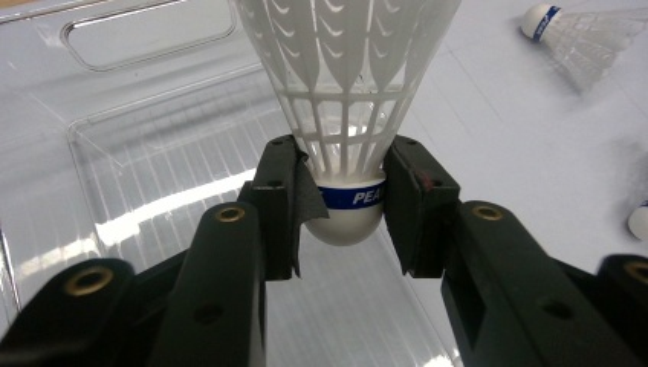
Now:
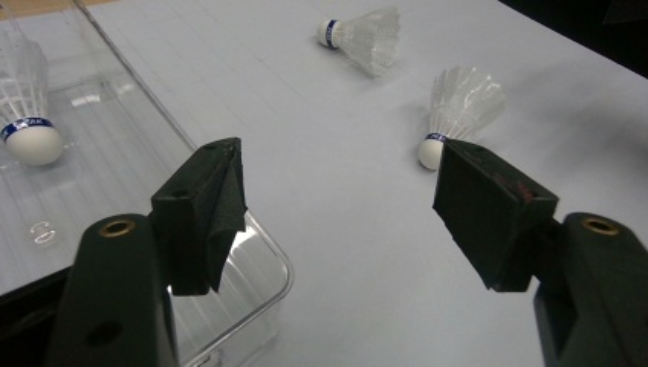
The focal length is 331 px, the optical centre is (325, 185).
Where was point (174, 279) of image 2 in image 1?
on the gripper
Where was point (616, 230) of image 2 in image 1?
on the gripper
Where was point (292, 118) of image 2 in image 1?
[486, 142]
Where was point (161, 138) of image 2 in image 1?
hidden
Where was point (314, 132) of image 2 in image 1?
[509, 165]
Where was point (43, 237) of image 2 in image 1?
hidden
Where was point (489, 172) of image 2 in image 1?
on the gripper
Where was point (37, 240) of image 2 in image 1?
hidden
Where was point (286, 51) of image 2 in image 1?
[480, 39]
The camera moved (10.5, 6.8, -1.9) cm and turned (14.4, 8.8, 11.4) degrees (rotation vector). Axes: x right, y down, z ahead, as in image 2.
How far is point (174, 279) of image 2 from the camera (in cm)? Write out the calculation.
Match in image 1: it moves with the camera, so can't triangulate
Estimated depth ≈ 7.8 cm
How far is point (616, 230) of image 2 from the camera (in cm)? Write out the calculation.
Match in image 1: it moves with the camera, so can't triangulate
Estimated depth ≈ 6.9 cm
